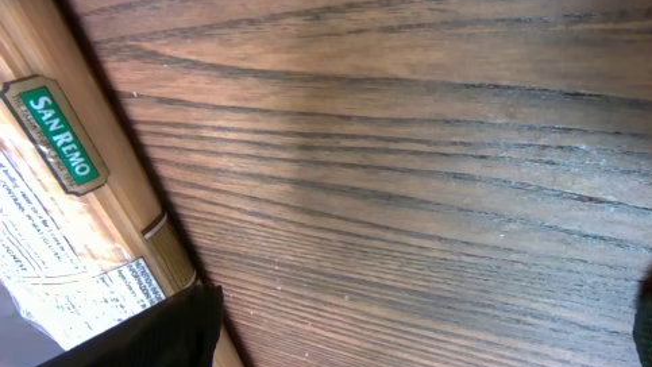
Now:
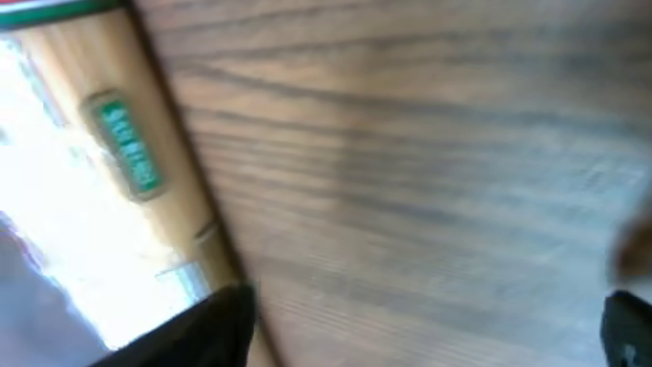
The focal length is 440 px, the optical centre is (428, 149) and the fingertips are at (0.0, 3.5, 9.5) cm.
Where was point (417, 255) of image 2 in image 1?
[381, 243]
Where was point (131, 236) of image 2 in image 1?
[69, 233]
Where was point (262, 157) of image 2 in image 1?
[207, 144]
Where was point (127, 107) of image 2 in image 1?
[55, 94]
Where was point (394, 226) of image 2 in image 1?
[353, 212]
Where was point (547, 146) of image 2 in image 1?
[511, 123]
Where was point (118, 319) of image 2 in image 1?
[66, 320]
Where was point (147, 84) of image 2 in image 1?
[79, 70]
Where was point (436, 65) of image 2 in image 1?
[379, 36]
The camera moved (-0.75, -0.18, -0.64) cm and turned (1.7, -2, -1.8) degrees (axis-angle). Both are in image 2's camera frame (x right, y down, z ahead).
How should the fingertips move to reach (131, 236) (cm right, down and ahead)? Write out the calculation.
Match in image 1: (69, 233)
Lens distortion: small
Corrected for the turn = (69, 233) rotated by (-1.7, 2, 1.8) degrees = (89, 233)
Shift in x = 89 − 131 = -42 px
Pixels from centre = 89 − 428 = -339 px
Depth = (focal length × move right − pixels from centre × move ahead) ÷ shift = (440 × (-0.75) − (-339) × (-0.64)) ÷ (-42) = (-330 − 216.96) ÷ (-42) = -546.96 ÷ (-42) = 13.0 cm
Right of the camera = (x − centre x) × depth ÷ focal length = (131 − 428) × 13.0 ÷ 440 = -8.8 cm
Down from the camera = (y − centre y) × depth ÷ focal length = (236 − 149) × 13.0 ÷ 440 = 2.6 cm
From the fingertips = (right, down, depth) − fingertips = (-8.8, 2.6, 13.0) − (0.0, 3.5, 9.5) = (-8.8, -0.9, 3.5) cm
If I closed now, would that point be between the fingertips? no
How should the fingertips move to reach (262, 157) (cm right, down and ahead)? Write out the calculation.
Match in image 1: (207, 144)
Lens distortion: small
Corrected for the turn = (207, 144) rotated by (-1.7, 2, 1.8) degrees = (226, 150)
Shift in x = 226 − 262 = -36 px
Pixels from centre = 226 − 428 = -202 px
Depth = (focal length × move right − pixels from centre × move ahead) ÷ shift = (440 × (-0.75) − (-202) × (-0.64)) ÷ (-36) = (-330 − 129.28) ÷ (-36) = -459.28 ÷ (-36) = 12.8 cm
Right of the camera = (x − centre x) × depth ÷ focal length = (262 − 428) × 12.8 ÷ 440 = -4.8 cm
Down from the camera = (y − centre y) × depth ÷ focal length = (157 − 149) × 12.8 ÷ 440 = 0.2 cm
From the fingertips = (right, down, depth) − fingertips = (-4.8, 0.2, 12.8) − (0.0, 3.5, 9.5) = (-4.8, -3.3, 3.3) cm
If I closed now, would that point be between the fingertips? no
